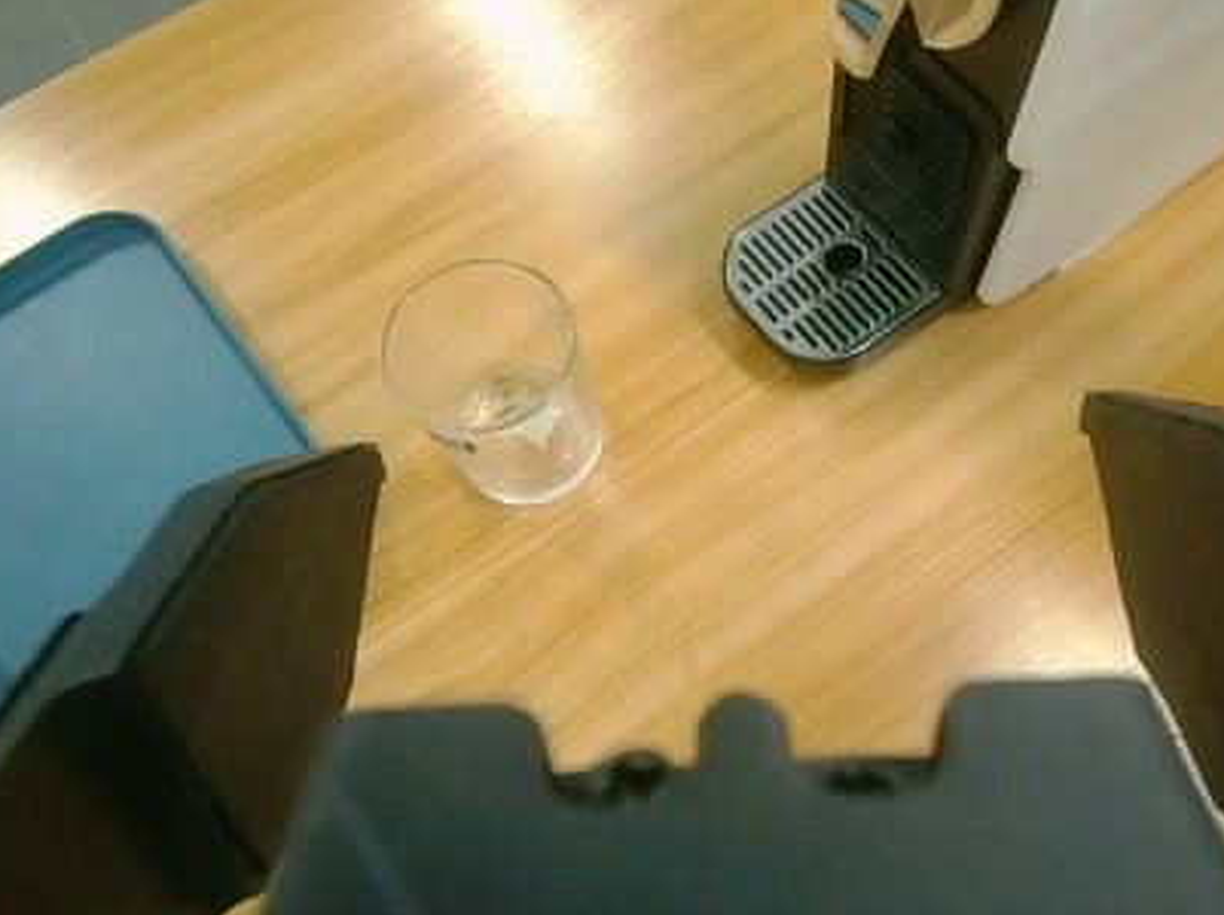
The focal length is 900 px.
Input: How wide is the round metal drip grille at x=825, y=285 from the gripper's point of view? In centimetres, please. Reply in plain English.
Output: The estimated width of the round metal drip grille at x=825, y=285 is 8.1 cm.
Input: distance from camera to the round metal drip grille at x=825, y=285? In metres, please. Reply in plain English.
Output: The range from the camera to the round metal drip grille at x=825, y=285 is 0.401 m.
